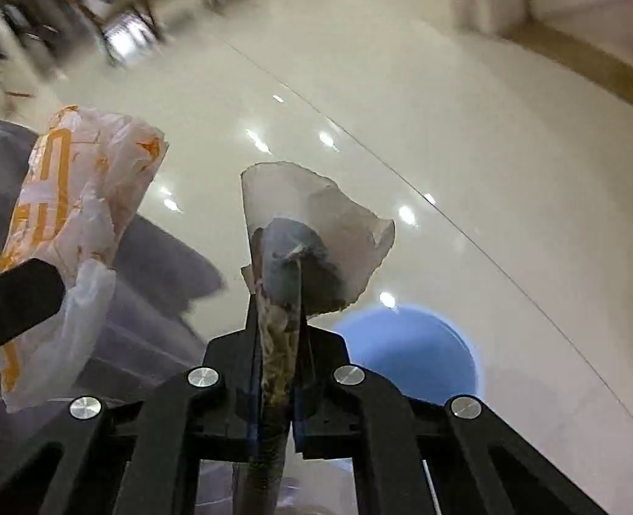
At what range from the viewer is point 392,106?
114.1 centimetres

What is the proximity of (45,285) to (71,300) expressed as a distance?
0.037 ft

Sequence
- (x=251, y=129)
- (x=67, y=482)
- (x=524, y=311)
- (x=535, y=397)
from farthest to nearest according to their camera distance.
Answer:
(x=251, y=129), (x=524, y=311), (x=535, y=397), (x=67, y=482)

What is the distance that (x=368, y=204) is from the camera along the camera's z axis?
0.957m

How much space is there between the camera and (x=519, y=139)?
3.027 feet

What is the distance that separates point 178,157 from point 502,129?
1128mm

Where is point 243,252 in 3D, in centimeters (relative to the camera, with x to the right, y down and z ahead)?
(-19.1, -1.3, 98.6)

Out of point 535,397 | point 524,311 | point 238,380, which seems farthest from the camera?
point 524,311

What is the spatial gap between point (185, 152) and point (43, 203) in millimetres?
1351

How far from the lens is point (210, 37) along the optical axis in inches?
79.39

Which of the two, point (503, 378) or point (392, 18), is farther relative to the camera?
point (392, 18)

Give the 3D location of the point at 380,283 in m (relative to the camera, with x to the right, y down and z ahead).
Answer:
(0.141, 0.059, 0.830)

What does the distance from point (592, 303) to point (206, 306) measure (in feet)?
2.954

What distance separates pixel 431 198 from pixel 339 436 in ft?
2.958

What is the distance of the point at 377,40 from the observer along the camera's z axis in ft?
4.639

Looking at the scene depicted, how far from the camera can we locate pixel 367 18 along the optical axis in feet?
5.138

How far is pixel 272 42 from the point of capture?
5.536ft

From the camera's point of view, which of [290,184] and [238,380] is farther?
[290,184]

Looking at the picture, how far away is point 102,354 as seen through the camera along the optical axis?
23.2 cm

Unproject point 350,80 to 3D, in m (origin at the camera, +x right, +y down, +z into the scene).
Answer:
(0.139, -0.647, 1.293)

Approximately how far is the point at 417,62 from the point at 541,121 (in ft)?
1.786

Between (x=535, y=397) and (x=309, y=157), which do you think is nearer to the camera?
(x=535, y=397)

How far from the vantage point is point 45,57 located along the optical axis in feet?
10.953
